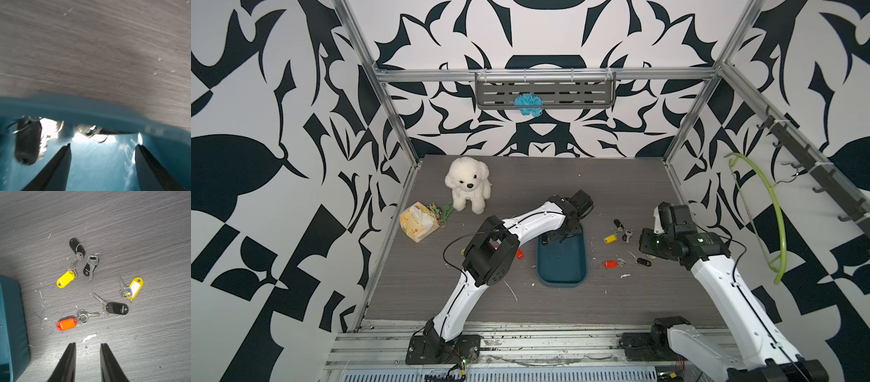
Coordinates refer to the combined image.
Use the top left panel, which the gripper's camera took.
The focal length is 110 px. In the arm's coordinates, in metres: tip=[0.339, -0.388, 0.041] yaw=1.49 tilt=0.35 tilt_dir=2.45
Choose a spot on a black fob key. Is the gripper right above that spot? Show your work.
Black fob key: at (28, 141)
Spot straight below the gripper: (96, 139)
Error right in the picture ~ -0.061 m
Error up in the picture ~ 0.011 m
Picture right, in the arm's axes = (cos(yaw), sin(yaw)) = (cos(1.49), sin(1.49)) = (0.081, 0.997)
Picture up, in the arm's axes = (-sin(yaw), cos(yaw)) = (-0.997, 0.081)
Move = error right * picture right + error up * picture up = -0.061 * (0.081, 0.997) + 0.011 * (-0.997, 0.081) = (-0.016, -0.060) m
Goal = tip + move = (0.339, -0.388) + (-0.016, -0.060) = (0.323, -0.448) m
Length of the move = sqrt((-0.016)**2 + (-0.060)**2) = 0.062 m
Lined up (within 0.02 m)? 0.062 >= 0.02, so no
